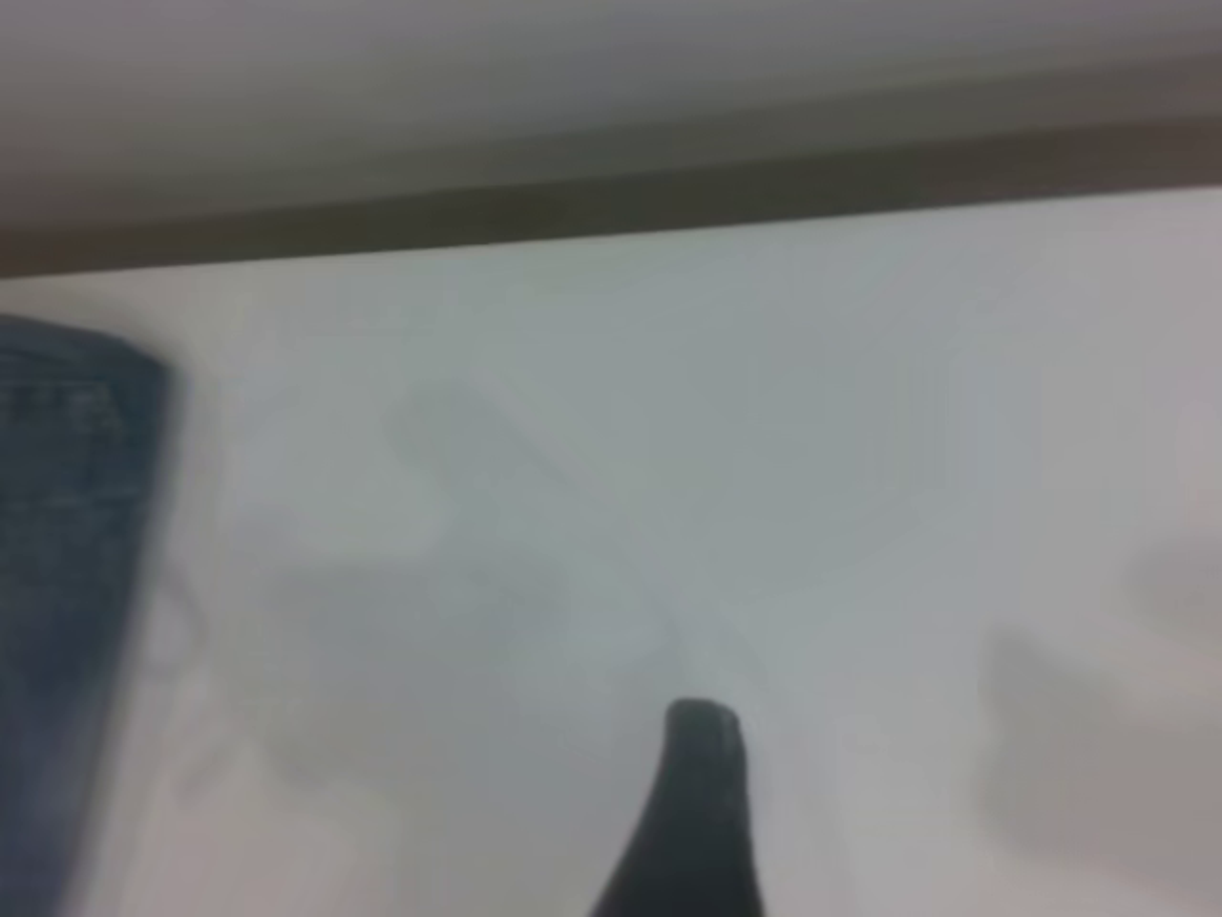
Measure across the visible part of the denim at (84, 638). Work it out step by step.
Physical span ~ 20.7 cm
Edge pixels: (84, 331), (84, 826)
Span in the image = 826 - 331 = 495 px
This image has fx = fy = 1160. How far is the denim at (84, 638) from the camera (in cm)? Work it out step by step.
Distance from the camera = focal length * physical span / span in the image = 1160 * 20.7 / 495 = 48.5 cm
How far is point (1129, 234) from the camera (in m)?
0.391
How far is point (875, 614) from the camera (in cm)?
39.3
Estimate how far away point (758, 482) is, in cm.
41.4
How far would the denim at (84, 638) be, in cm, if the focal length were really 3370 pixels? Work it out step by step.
Distance from the camera = focal length * physical span / span in the image = 3370 * 20.7 / 495 = 140.9 cm
